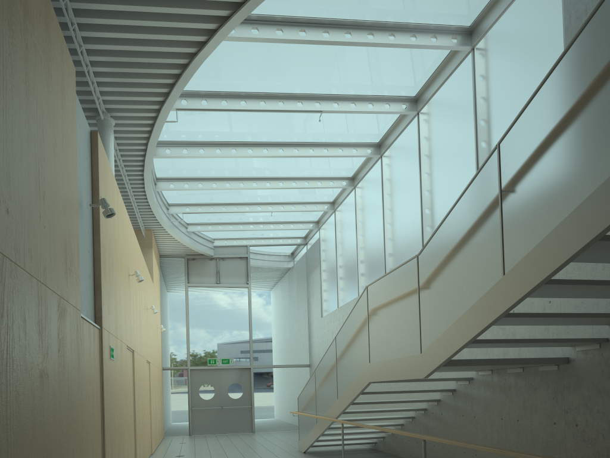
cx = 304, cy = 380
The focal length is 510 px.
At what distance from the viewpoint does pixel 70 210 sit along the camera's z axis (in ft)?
13.1

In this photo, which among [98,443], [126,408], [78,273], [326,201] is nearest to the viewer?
[78,273]

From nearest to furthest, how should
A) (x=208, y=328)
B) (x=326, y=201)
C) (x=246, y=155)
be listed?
(x=246, y=155), (x=326, y=201), (x=208, y=328)

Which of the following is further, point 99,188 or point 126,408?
point 126,408

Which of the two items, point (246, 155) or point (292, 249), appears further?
point (292, 249)

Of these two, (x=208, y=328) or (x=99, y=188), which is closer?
(x=99, y=188)

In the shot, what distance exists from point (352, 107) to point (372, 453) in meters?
6.35

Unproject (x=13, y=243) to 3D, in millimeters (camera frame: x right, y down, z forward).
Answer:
(-1538, -725, 2669)

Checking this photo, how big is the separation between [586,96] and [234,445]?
10708mm

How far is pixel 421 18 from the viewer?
255 inches

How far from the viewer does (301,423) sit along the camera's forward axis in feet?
35.5

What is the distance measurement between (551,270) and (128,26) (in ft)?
17.1

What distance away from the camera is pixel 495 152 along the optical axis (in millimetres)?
3782

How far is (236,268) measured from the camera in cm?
1638

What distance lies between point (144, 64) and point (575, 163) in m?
5.40

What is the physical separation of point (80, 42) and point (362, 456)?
25.0 ft

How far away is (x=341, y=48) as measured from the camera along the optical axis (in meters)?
6.93

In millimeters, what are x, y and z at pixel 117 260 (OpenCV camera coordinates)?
(-2403, -1530, 6471)

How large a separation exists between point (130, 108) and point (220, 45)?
150 centimetres

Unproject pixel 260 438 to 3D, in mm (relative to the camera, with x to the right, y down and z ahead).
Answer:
(-1282, 1634, 14429)

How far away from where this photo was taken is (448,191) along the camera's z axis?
25.0ft

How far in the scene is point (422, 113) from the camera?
8374 millimetres

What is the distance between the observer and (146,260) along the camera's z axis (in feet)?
42.2
